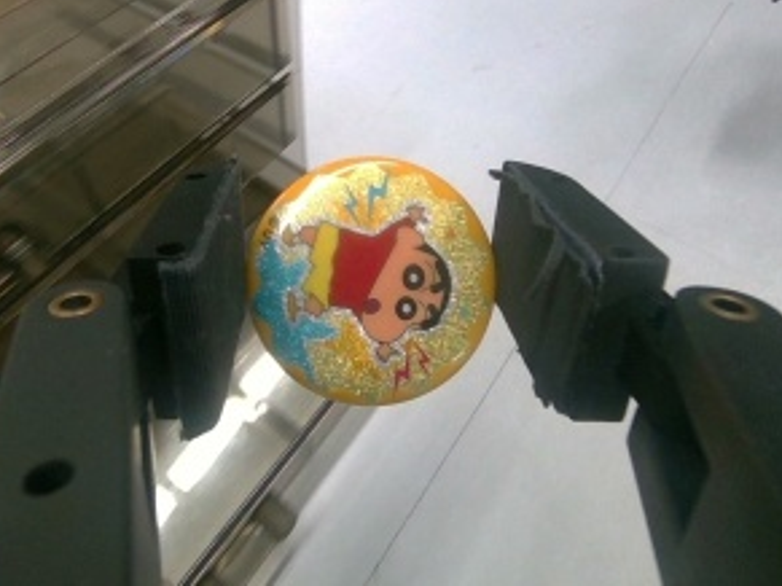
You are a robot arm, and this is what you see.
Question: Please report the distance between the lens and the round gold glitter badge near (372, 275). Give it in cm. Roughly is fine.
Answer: 10

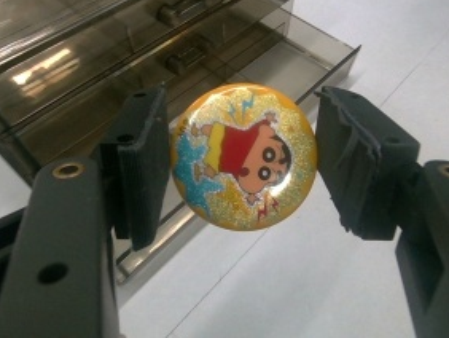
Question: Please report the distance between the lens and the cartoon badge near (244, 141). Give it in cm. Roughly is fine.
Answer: 10

